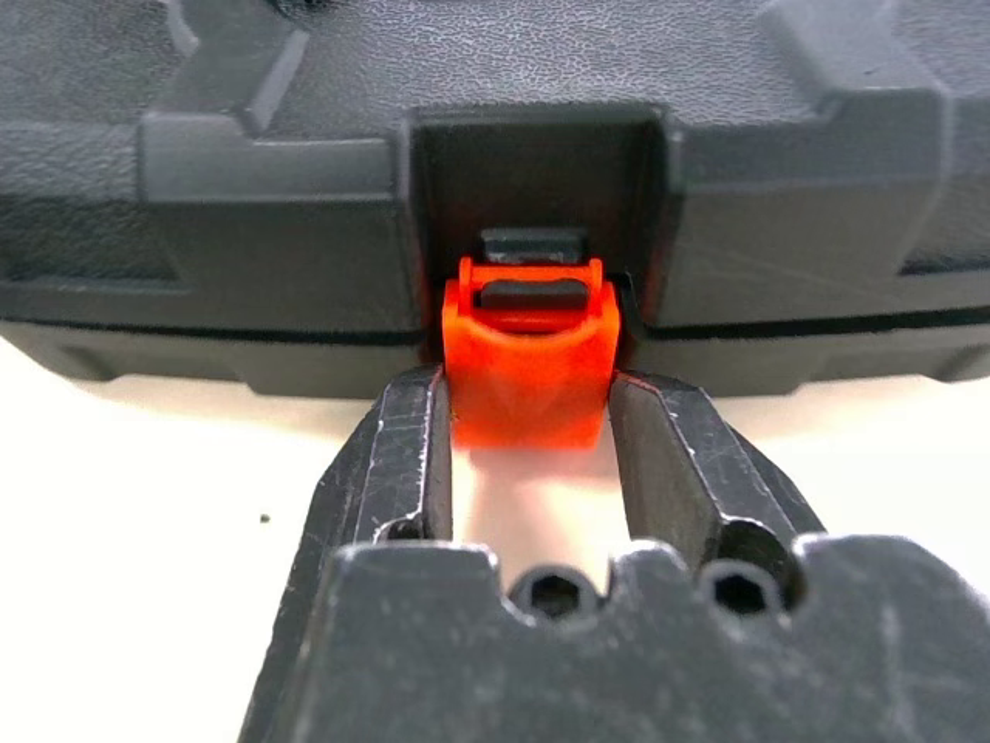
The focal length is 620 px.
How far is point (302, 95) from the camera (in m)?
0.085
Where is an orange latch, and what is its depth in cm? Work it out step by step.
Position in the image: (531, 332)
Opposite edges: (446, 352), (614, 352)
Apparent span = 614 − 446 = 168 px
True span ≈ 2.6 cm
Distance from the camera = focal length × true span / apparent span = 620 × 2.6 / 168 = 9.6 cm
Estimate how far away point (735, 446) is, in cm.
7.3
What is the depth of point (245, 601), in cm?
10.7
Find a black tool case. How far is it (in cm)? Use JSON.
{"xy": [249, 186], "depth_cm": 7.8}
